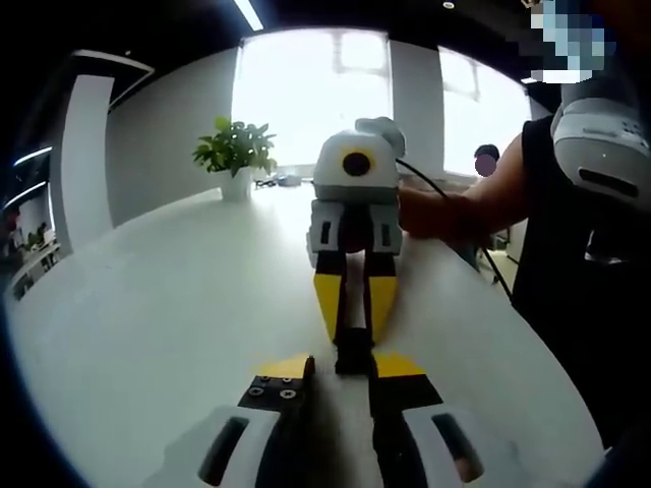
For this photo, is the white bench near (x=173, y=315) or the black plastic buckle near (x=353, y=351) closer to the camera? Format: JSON
=> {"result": "black plastic buckle"}
Between the potted plant near (x=235, y=153) and the spot at (x=203, y=133), how much farther out is the latter? (Unit: mm) Format: JSON
=> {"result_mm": 1077}
Which has the larger distance to the camera, the spot at (x=210, y=194) or the spot at (x=205, y=178)? Format: JSON
=> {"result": "spot at (x=205, y=178)"}
Along the viewing direction, how far away is the spot at (x=240, y=365)? (Unit: mm) Format: JSON
=> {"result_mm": 128}
What is the depth value of the spot at (x=166, y=188)? (Unit: mm) Format: JSON
=> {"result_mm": 1924}
How far is it from the potted plant near (x=235, y=153) over to the black plastic buckle near (x=353, y=351)? (Unit: mm) Format: JSON
=> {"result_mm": 819}
